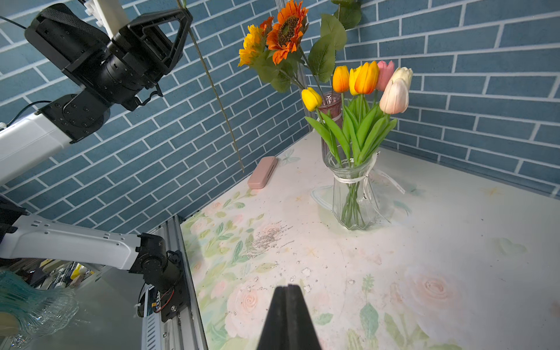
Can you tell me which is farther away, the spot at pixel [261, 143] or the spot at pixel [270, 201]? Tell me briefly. I think the spot at pixel [261, 143].
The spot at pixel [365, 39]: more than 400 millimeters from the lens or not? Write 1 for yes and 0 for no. 1
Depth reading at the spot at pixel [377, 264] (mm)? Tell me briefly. The spot at pixel [377, 264] sits about 418 millimeters away.
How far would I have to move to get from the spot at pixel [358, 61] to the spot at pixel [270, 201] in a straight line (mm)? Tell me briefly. Roughly 497 millimeters in a straight line.
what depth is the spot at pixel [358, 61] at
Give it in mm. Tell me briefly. 604 millimeters.
